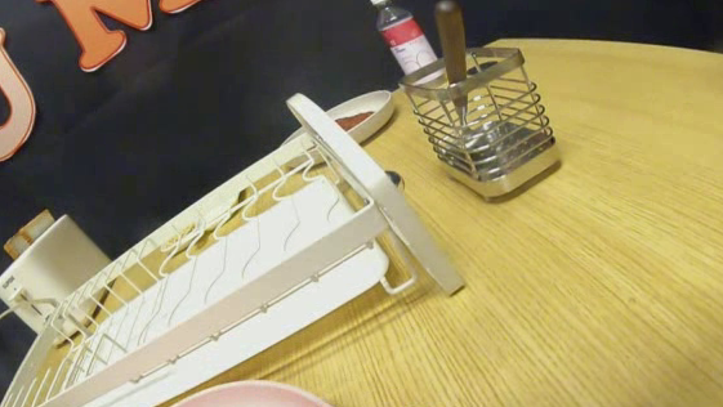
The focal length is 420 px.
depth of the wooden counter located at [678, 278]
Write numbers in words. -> One hundred sixty-eight millimetres
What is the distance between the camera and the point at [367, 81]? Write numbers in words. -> Seven hundred eighty-two millimetres
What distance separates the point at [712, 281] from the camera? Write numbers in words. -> One hundred fifty-three millimetres
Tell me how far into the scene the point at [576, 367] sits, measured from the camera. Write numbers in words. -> One hundred sixty-one millimetres
